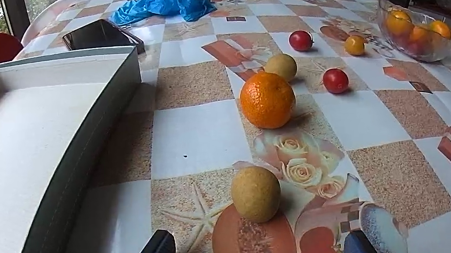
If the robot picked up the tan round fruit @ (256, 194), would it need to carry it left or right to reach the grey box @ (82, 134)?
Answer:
left
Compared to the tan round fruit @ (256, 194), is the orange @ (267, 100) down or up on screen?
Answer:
up
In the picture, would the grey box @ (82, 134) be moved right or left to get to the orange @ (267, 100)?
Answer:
right
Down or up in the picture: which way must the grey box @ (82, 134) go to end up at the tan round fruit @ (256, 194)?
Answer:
down
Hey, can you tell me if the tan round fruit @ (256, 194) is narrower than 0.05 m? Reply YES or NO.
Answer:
YES
